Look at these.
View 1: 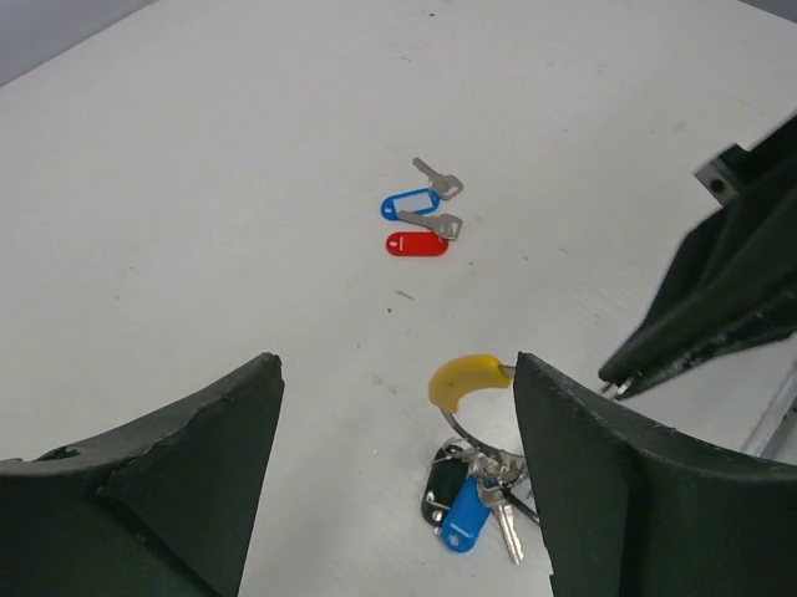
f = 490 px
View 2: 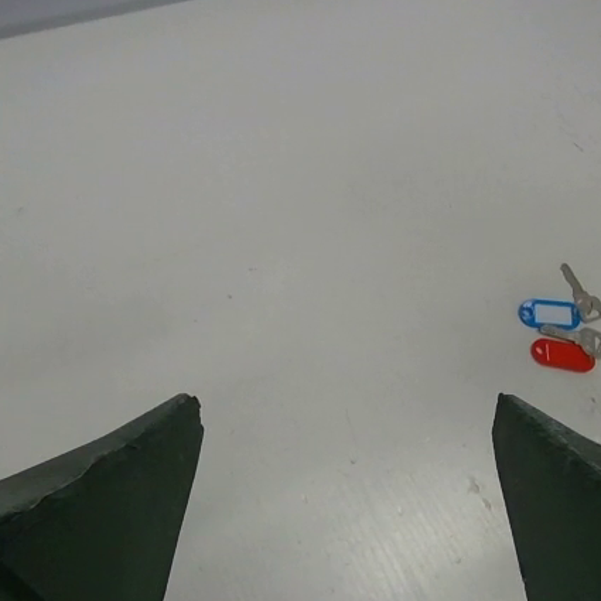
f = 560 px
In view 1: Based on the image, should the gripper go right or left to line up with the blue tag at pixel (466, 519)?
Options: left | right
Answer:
right
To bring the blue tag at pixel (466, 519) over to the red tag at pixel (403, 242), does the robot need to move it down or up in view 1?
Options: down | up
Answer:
up
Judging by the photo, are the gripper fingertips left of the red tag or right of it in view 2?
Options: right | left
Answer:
left
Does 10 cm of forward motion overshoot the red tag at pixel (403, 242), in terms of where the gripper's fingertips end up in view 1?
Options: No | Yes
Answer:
No
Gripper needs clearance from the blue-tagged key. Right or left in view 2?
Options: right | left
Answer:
left
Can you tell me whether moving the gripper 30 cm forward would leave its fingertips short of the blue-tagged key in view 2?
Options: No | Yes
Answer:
No
